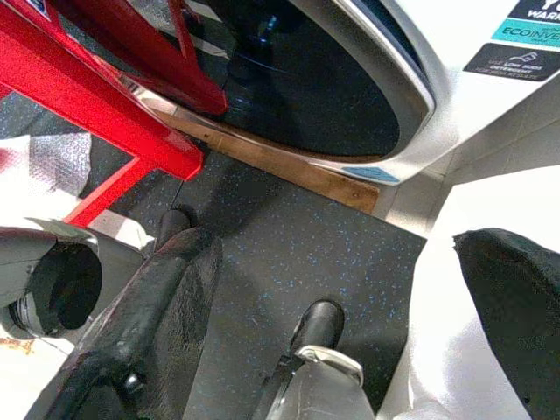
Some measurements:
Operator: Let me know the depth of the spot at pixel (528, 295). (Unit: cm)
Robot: Maybe 7.2 centimetres.
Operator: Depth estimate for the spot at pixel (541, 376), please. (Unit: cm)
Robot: Roughly 7.0 centimetres.
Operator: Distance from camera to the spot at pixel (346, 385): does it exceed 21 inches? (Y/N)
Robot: N.
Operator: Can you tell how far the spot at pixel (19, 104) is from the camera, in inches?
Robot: Close to 29.6 inches.
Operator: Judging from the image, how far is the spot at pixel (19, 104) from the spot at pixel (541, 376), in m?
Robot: approx 0.948 metres
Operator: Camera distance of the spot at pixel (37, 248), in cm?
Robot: The spot at pixel (37, 248) sits about 28.9 centimetres away.
